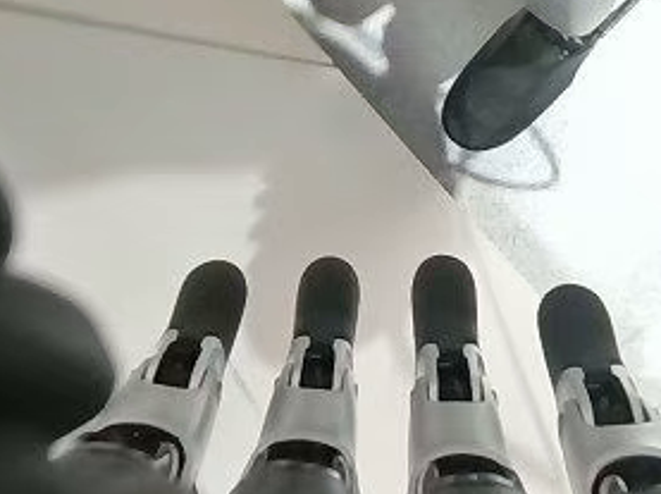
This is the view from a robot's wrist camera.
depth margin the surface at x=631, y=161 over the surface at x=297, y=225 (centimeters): 24.8
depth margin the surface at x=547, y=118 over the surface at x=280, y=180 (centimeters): 24.1
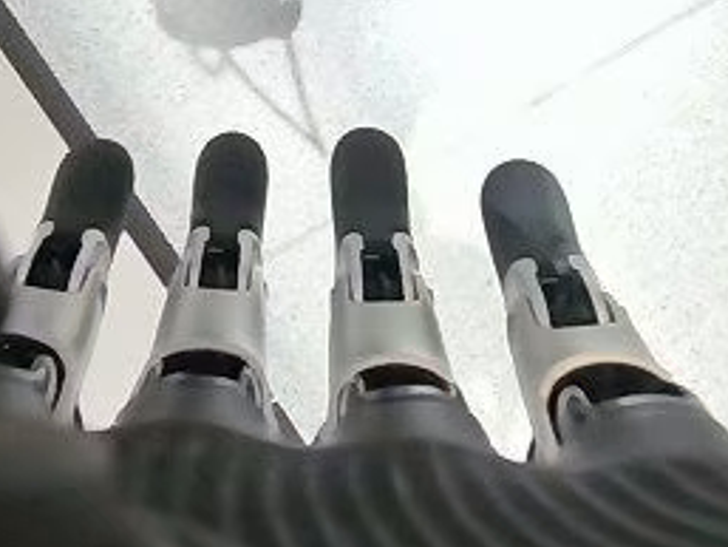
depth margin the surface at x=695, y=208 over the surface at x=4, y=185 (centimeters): 18.1
